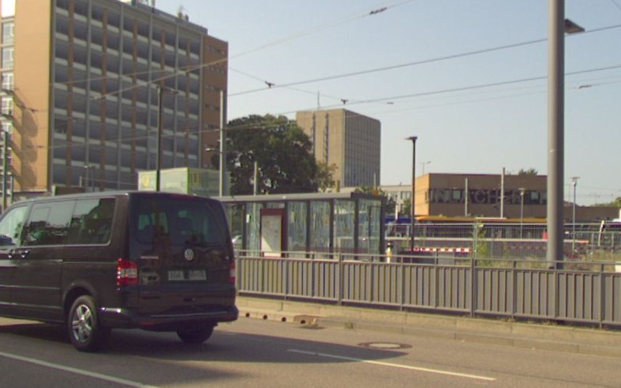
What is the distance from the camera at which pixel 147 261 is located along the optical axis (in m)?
8.61

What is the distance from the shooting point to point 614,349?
10.1 m

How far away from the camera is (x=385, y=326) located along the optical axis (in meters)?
13.0

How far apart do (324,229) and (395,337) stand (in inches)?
659

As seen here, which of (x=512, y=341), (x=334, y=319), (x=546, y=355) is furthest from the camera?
(x=334, y=319)

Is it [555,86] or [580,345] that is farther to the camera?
[555,86]

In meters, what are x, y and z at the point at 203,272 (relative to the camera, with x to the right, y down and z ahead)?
(-1.21, 0.88, 8.87)

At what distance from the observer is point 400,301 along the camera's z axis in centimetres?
1326

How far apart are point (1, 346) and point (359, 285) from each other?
6.28 metres

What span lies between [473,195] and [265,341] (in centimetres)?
6713

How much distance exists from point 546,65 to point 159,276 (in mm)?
6813

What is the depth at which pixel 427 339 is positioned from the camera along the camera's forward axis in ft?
39.6

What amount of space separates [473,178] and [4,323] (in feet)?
225

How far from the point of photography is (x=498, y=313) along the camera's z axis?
11964 mm

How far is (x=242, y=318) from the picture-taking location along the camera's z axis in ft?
30.1

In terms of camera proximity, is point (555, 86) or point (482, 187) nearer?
point (555, 86)

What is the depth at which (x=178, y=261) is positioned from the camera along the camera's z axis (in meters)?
8.65

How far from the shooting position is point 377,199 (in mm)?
26848

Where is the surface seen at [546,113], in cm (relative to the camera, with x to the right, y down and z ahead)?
(362, -119, 1173)

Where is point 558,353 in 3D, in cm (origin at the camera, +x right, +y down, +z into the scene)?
(344, 214, 1052)

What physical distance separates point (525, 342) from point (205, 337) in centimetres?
472

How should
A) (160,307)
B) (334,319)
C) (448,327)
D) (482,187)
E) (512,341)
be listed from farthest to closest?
1. (482,187)
2. (334,319)
3. (448,327)
4. (512,341)
5. (160,307)

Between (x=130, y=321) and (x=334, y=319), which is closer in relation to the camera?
(x=130, y=321)
